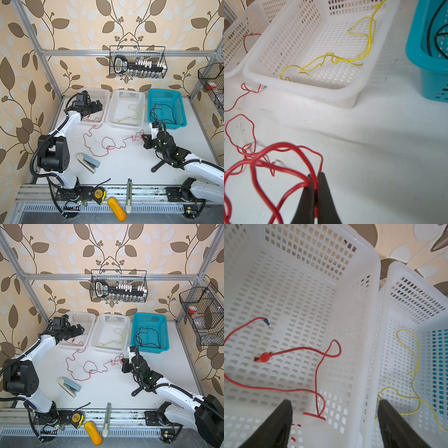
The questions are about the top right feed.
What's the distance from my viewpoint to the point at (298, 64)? 346mm.
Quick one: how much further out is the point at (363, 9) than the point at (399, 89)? 108mm.
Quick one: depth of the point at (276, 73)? 297mm.
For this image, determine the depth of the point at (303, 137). 253mm.
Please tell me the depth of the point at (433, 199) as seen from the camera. 176mm.
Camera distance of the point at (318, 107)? 276mm.
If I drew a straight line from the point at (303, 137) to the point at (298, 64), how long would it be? 204mm.
